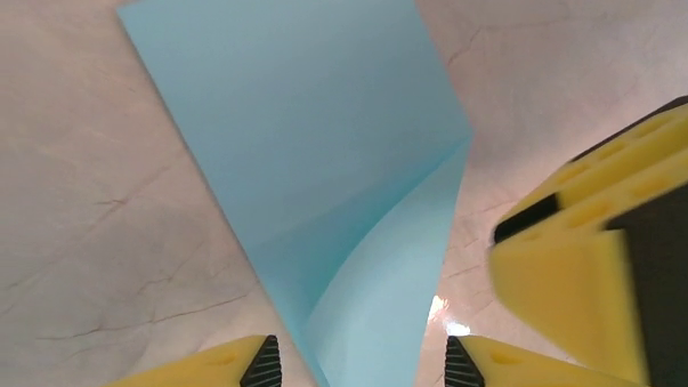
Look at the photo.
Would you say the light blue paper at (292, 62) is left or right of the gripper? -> Left.
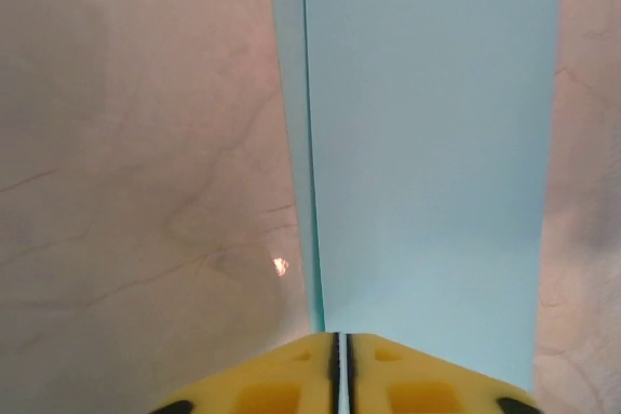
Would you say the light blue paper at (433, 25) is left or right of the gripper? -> Right.
